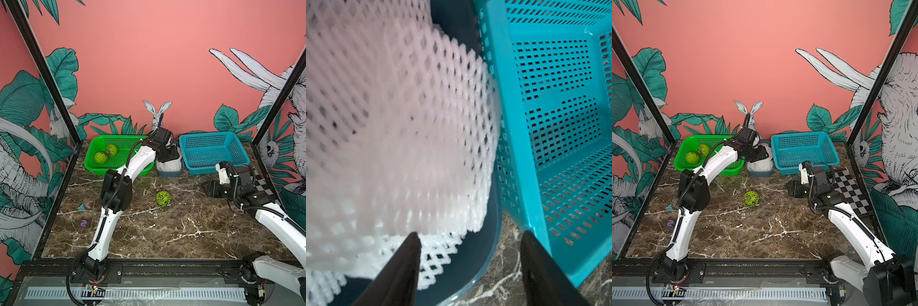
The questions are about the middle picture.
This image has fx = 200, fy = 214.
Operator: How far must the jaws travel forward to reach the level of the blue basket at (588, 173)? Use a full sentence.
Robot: Measured along the approach axis, the fingertips are short of the blue basket at (588, 173) by 6.2 in.
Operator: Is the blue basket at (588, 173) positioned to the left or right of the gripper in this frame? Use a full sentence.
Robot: Relative to my fingers, the blue basket at (588, 173) is on my right.
